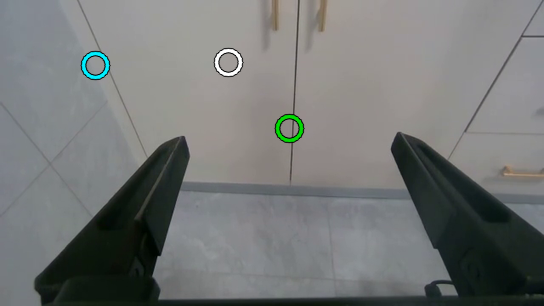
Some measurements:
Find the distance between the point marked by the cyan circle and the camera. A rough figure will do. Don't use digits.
Fifty-eight centimetres
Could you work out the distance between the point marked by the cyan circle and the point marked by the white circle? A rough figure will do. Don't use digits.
Twenty-eight centimetres
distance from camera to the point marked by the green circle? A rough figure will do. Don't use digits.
Seventy centimetres
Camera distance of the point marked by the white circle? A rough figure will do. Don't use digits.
Fifty-eight centimetres
